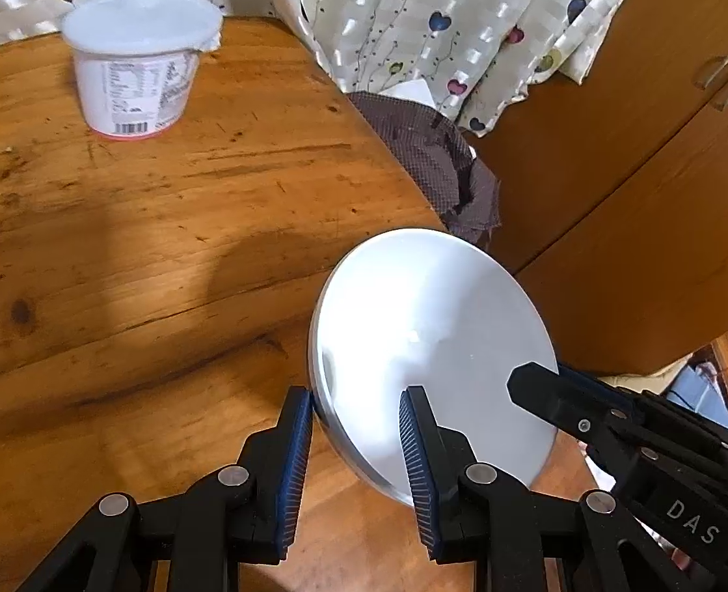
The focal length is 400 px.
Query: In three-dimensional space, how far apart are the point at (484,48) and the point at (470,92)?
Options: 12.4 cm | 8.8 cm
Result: 12.4 cm
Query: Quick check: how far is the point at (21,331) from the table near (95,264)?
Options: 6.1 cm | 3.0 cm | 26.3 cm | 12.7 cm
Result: 6.1 cm
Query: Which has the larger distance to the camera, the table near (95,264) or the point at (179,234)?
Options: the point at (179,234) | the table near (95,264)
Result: the point at (179,234)
